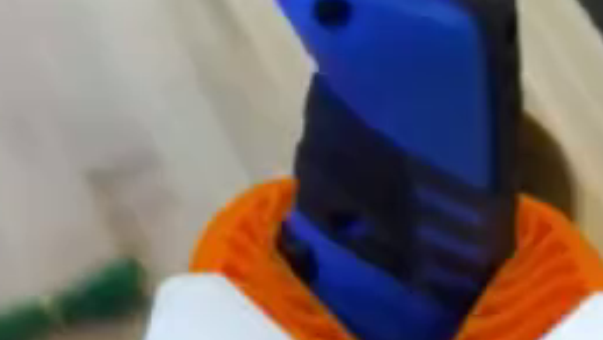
- Guess how far the screwdriver @ 399,180 is from the lens. Tell me briefly.
- Around 0.163m.
- Guess how far the spot at pixel 194,40 is from the lens. Tell me briefly.
- Around 0.611m.
- Guess how far the spot at pixel 98,71 is from the lens. Tell me briefly.
- Around 0.589m.
- Guess how far the spot at pixel 385,29 is from the lens. Tell me briefly.
- Around 0.153m.
